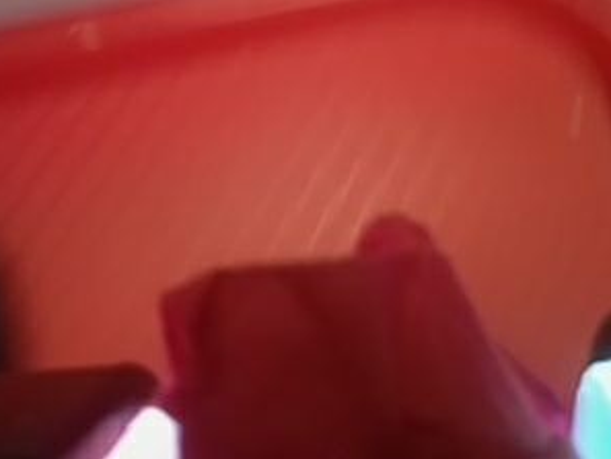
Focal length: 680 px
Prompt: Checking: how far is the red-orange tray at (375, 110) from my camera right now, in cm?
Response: About 19.3cm

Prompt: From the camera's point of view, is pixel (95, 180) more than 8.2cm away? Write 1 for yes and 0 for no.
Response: 1

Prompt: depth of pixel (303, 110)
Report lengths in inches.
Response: About 7.6in

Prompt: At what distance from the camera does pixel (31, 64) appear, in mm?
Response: About 191mm

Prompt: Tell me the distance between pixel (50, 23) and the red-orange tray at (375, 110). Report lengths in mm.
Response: About 94mm

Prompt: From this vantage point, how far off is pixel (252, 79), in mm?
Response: About 195mm

